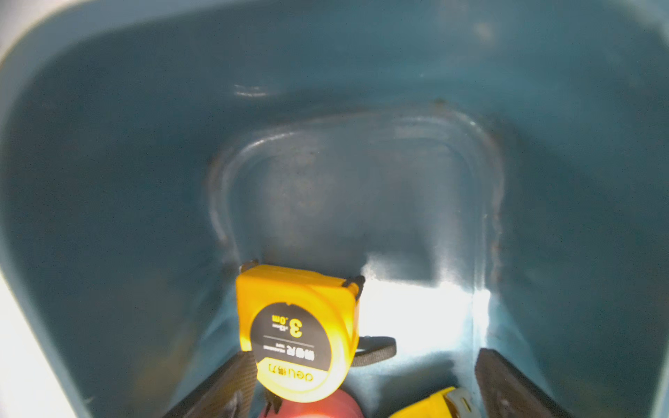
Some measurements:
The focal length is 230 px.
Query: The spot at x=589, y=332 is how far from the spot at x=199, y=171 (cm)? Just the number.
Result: 16.3
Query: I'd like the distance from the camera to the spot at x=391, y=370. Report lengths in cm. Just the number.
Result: 13.7
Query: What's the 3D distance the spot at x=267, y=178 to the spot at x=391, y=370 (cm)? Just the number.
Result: 12.2
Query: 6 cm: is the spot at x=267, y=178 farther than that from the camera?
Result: Yes
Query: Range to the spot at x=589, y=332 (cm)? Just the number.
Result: 8.3
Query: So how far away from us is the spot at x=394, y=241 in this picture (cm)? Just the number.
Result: 11.7
